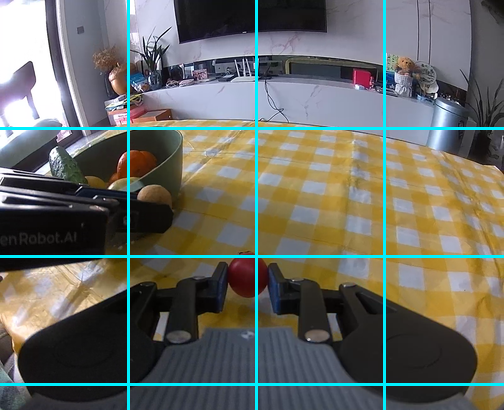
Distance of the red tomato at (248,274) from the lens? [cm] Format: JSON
{"estimate_cm": 13.2}
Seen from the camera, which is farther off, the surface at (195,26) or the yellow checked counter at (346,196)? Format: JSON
{"estimate": "surface at (195,26)"}
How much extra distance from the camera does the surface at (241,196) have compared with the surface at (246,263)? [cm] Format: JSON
{"estimate_cm": 16.3}
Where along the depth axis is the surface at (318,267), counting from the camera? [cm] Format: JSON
{"estimate_cm": 20.5}
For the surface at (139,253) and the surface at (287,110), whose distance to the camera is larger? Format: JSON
{"estimate": "surface at (287,110)"}
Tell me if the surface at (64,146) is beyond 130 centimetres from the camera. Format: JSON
{"estimate": true}
